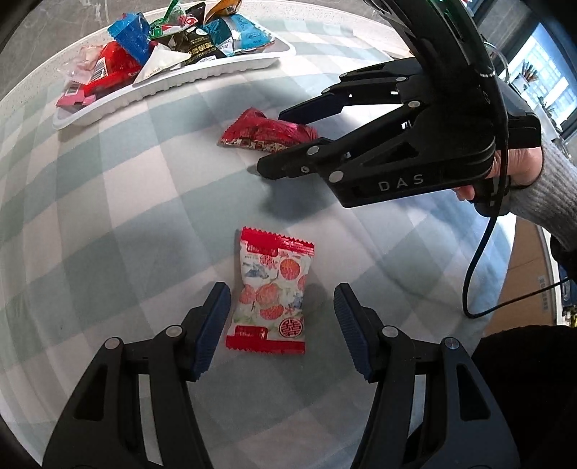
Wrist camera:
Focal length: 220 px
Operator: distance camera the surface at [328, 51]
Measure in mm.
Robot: 281 mm
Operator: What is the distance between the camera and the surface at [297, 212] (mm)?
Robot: 156 mm
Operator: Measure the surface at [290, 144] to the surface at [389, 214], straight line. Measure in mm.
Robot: 100 mm
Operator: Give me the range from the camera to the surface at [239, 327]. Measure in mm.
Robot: 118 mm
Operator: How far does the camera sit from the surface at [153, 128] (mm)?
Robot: 156 mm
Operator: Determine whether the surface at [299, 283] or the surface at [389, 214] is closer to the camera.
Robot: the surface at [299, 283]
